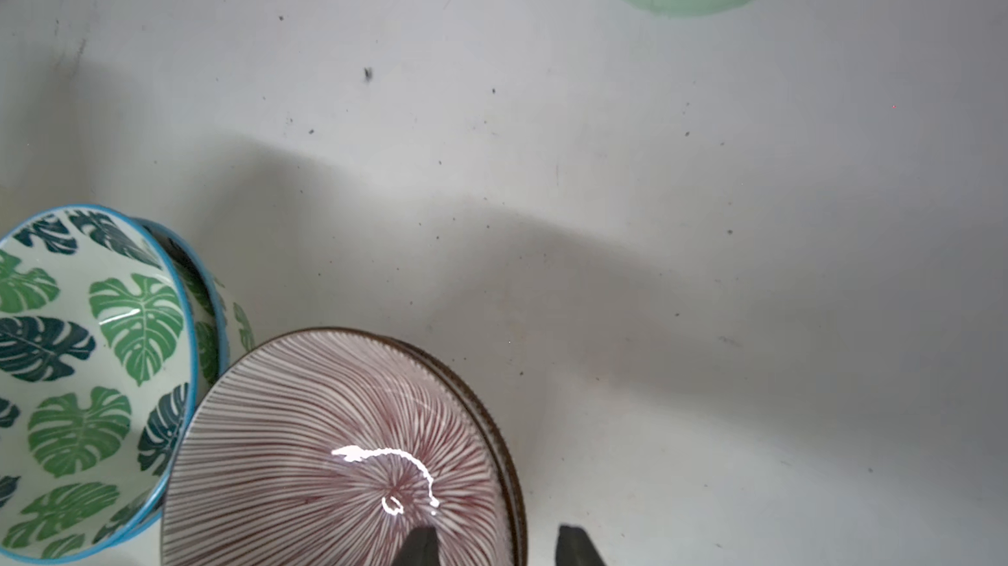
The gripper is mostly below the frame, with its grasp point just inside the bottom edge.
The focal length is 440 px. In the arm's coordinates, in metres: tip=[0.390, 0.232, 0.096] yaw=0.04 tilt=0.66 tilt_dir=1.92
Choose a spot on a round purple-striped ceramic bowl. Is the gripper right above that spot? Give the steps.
Round purple-striped ceramic bowl: pixel (334, 454)
Spot straight below the gripper: (499, 535)
Gap right in the picture ≈ -0.071 m
Gap up in the picture ≈ 0.009 m
Picture right, in the arm's axes = (cos(yaw), sin(yaw)) = (cos(0.04), sin(0.04)) = (0.999, 0.040)
Picture up, in the arm's axes = (-sin(yaw), cos(yaw)) = (-0.040, 0.999)
Move = gap right · picture right + gap up · picture up = -0.071 · (0.999, 0.040) + 0.009 · (-0.040, 0.999) = (-0.071, 0.006) m
Goal = tip + move = (0.390, 0.232) + (-0.071, 0.006) = (0.319, 0.238) m
Distance to move = √((-0.071)² + 0.006²) = 0.071 m
Lined up (within 0.02 m)? 0.071 ≥ 0.02, so no
